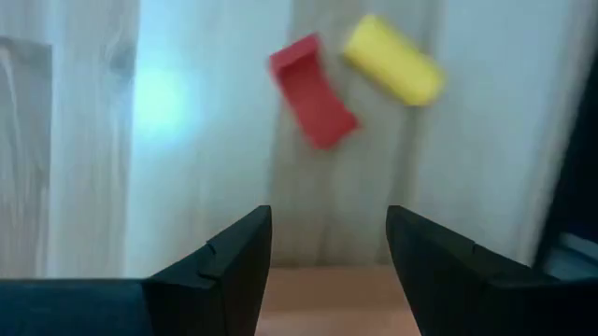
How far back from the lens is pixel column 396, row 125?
21.6 centimetres
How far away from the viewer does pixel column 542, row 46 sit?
22.6 centimetres
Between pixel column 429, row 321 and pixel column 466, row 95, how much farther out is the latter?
14.6 centimetres
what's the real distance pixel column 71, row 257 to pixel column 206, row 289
19.3 centimetres
